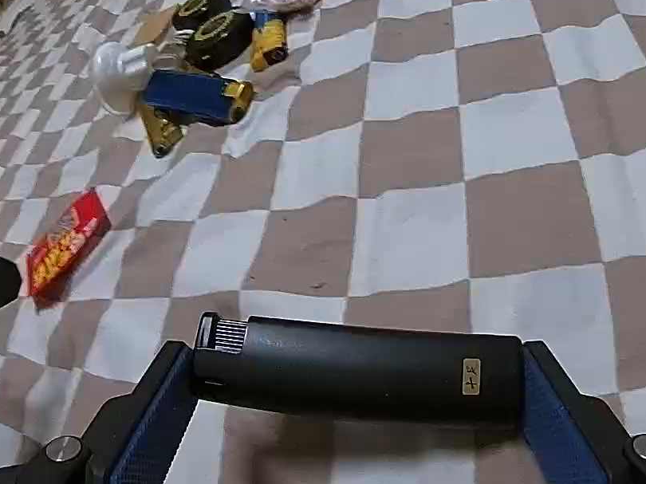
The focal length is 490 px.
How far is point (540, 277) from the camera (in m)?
0.132
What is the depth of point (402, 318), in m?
0.142
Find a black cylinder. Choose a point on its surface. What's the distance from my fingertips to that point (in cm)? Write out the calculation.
Where the fingertips would meet: pixel (359, 356), depth ≈ 12.9 cm
Black cylinder: pixel (261, 363), depth ≈ 10.7 cm
Forward = object depth - fingertip depth = 10.7 - 12.9 = -2.2 cm
Right of the fingertips ≈ -2.2 cm
Down from the fingertips ≈ -0.4 cm
Total distance = √(forward² + right² + down²) = √((-2.2)² + (-2.2)² + (-0.4)²) = 3.1 cm
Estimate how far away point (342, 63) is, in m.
0.233
